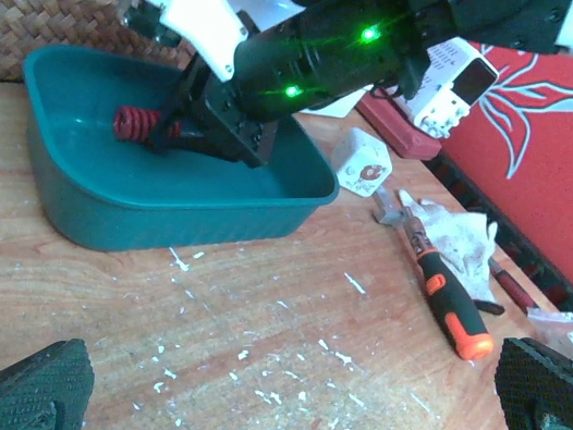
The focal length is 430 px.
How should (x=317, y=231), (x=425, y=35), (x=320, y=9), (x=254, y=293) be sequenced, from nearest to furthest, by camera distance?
(x=425, y=35) < (x=320, y=9) < (x=254, y=293) < (x=317, y=231)

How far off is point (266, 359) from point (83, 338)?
0.390 feet

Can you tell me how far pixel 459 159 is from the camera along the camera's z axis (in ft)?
2.62

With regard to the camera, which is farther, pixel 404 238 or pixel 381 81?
pixel 404 238

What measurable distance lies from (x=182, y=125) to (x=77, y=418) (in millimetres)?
243

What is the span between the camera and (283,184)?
0.43 meters

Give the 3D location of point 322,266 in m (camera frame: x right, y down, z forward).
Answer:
(0.034, 0.048, 0.400)

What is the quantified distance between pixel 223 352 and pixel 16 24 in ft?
0.93

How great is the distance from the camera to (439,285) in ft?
1.44

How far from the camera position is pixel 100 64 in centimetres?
33.2

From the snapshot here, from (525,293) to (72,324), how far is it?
0.54 meters

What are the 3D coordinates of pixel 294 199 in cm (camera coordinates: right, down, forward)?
(0.6, -1.2, 32.8)

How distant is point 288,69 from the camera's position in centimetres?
25.3

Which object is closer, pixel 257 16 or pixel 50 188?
pixel 50 188

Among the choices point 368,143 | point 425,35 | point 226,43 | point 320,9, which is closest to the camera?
point 425,35

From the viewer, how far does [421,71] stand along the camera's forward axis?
0.792ft

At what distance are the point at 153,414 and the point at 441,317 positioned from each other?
300mm

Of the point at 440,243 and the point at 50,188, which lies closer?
the point at 50,188

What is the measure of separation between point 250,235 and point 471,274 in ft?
1.03

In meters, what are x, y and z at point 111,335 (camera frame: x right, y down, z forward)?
(-0.103, 0.071, 0.250)

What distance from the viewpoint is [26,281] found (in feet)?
0.81

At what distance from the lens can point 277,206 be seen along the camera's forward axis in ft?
1.05

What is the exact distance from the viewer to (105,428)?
0.709ft
